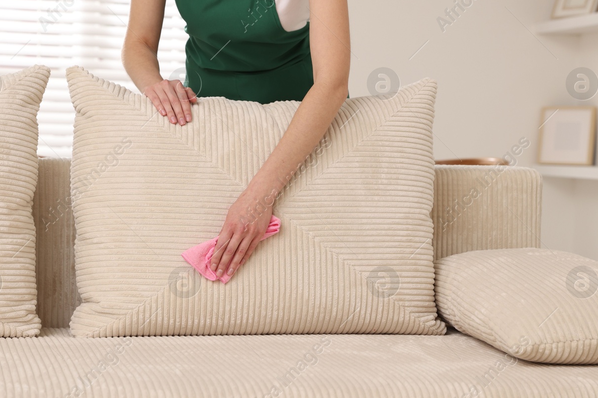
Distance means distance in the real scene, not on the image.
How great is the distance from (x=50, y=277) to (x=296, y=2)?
2.50 feet

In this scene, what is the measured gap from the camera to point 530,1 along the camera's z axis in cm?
330

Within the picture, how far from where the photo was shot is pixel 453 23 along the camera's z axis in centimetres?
322

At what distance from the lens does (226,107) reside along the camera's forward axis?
128 cm

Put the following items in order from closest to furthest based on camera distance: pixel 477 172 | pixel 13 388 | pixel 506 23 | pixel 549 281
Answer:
pixel 13 388 < pixel 549 281 < pixel 477 172 < pixel 506 23

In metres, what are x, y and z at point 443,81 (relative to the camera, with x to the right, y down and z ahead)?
(0.68, -0.55, 3.24)

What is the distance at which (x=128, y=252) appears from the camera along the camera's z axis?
1.17 meters

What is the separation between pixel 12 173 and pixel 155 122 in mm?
257

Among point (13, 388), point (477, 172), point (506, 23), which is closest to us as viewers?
point (13, 388)

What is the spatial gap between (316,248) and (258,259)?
103 mm

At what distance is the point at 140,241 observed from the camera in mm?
1171

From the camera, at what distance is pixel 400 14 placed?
315 cm

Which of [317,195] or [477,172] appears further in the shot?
[477,172]

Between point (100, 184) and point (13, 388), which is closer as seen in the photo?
point (13, 388)

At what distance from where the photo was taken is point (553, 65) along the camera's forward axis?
3.35 metres

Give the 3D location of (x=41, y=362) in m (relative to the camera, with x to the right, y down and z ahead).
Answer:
(-0.37, 0.23, 0.99)

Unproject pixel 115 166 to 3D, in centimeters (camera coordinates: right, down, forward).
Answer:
(-32, -6, 120)

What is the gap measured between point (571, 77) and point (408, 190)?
2.40m

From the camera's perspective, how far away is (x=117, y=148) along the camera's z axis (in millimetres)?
1201

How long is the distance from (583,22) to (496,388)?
252cm

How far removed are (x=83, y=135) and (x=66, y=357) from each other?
1.35 ft

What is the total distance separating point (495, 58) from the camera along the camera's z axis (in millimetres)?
3289

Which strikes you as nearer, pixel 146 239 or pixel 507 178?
pixel 146 239
